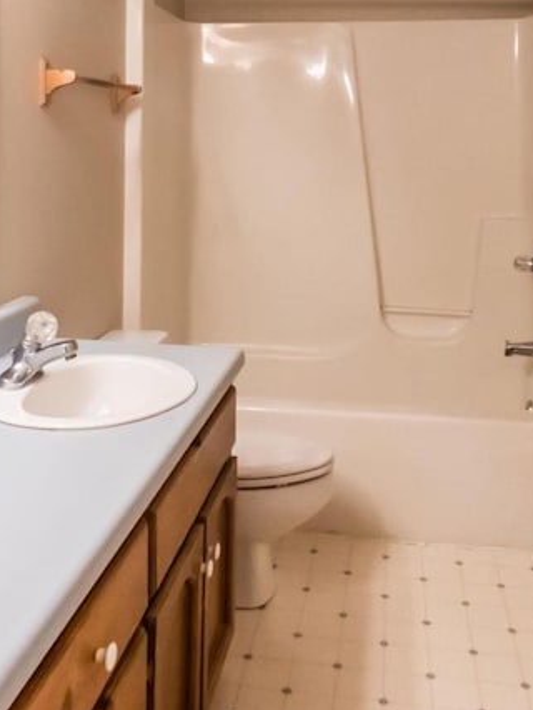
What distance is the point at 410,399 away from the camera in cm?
283

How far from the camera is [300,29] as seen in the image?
8.96 ft

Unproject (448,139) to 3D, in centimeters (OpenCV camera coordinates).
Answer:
(67, -80, 278)

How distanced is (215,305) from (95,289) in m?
0.77

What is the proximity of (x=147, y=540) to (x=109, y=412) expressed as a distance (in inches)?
19.9

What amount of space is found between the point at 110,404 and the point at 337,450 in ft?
3.56

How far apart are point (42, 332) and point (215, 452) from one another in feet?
1.35

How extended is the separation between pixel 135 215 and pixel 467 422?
1.22m

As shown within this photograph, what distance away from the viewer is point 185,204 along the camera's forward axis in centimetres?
289

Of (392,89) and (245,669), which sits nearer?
(245,669)

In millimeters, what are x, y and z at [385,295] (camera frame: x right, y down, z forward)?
(457, -233, 2967)

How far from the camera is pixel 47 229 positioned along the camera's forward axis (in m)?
1.92

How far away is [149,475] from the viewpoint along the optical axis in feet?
3.53

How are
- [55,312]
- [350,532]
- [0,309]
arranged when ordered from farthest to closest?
1. [350,532]
2. [55,312]
3. [0,309]

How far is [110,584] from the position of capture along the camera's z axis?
1000 millimetres

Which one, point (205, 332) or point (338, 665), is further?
point (205, 332)

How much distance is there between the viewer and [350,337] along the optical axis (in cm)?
287

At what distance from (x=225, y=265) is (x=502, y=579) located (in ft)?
4.65

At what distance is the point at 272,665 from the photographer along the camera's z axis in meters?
1.98

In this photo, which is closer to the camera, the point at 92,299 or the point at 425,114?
the point at 92,299

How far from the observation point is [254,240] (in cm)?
290

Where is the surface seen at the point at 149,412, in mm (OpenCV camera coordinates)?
(-189, 88, 1280)

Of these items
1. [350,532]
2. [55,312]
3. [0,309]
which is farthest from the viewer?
[350,532]
